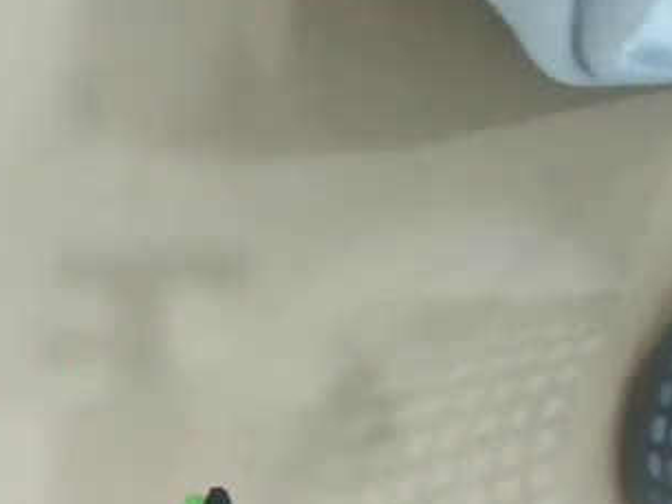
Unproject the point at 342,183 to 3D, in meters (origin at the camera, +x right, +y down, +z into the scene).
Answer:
(0.003, -0.033, 0.383)

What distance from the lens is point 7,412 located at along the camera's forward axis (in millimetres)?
342

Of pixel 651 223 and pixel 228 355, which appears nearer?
pixel 228 355

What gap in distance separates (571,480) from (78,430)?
257 millimetres

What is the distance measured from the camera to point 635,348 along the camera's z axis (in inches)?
16.49

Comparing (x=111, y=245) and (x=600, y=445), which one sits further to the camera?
(x=600, y=445)

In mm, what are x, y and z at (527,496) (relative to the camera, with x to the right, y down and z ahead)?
(100, 130, 401)

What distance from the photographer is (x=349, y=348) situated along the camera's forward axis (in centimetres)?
38.0

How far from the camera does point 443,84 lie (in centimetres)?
39.8

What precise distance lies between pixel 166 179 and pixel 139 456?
0.128 m

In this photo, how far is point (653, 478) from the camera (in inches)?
15.06

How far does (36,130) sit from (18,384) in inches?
4.50

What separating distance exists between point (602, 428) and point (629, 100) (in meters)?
0.186

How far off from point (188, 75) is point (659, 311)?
28.3cm

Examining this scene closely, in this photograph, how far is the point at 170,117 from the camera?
365mm

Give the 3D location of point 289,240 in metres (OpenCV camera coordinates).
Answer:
(-0.022, -0.005, 0.376)

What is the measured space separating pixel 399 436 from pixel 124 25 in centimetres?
23.9

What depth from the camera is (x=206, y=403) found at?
14.32 inches

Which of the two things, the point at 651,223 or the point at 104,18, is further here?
the point at 651,223

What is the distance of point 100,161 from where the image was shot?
0.356 metres

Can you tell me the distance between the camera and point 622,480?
0.416m
